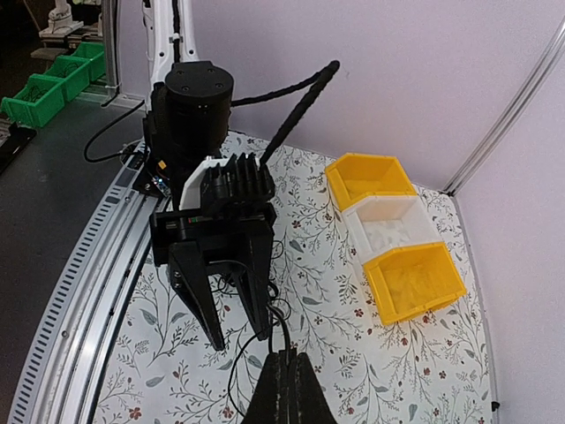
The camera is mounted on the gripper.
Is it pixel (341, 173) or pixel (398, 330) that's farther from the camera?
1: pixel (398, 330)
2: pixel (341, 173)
2
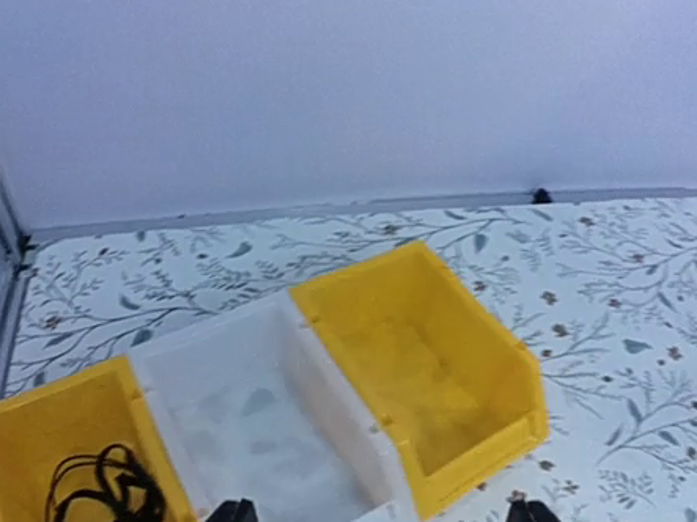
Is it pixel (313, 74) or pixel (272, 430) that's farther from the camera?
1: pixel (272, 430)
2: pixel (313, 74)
2
